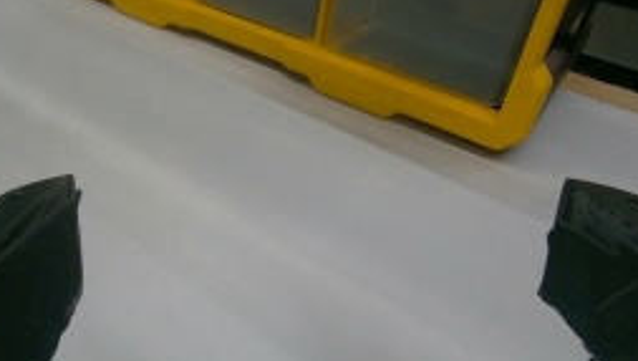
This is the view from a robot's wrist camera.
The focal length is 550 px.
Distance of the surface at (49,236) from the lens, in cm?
Depth: 7.5 centimetres.
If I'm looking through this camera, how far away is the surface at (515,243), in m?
Depth: 0.263 metres.
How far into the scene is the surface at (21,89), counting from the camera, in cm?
That's 30.5 centimetres.
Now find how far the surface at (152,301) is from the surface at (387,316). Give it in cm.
About 8.9 centimetres.
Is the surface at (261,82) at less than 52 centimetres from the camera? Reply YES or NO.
YES.
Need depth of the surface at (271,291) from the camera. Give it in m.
Maybe 0.213 metres.
